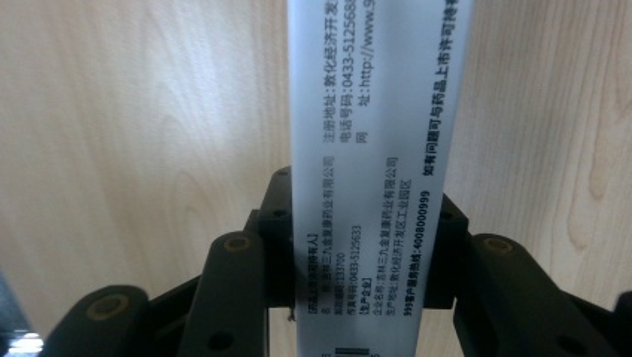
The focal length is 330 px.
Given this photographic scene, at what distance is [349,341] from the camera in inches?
3.29

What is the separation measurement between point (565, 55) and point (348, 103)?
0.14m

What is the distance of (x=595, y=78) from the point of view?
0.497ft

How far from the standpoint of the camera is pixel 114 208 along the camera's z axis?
0.595 feet

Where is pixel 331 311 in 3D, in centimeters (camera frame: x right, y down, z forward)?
(0.4, 3.3, 8.0)

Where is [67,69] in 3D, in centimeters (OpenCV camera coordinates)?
(-11.7, -5.1, 15.1)

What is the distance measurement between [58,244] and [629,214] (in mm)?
331

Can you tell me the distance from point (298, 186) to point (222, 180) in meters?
0.12

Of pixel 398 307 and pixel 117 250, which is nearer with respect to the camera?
pixel 398 307

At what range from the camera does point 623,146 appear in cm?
16.5

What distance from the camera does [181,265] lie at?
0.647 feet

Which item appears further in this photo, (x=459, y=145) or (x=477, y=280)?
(x=459, y=145)

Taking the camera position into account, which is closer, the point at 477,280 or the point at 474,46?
the point at 477,280

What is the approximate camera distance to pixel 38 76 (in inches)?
6.02

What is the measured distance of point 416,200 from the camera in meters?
0.07

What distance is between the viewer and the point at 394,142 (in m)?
0.06

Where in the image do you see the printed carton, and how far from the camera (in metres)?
(373, 185), 0.067 metres

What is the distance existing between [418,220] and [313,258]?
0.081 ft
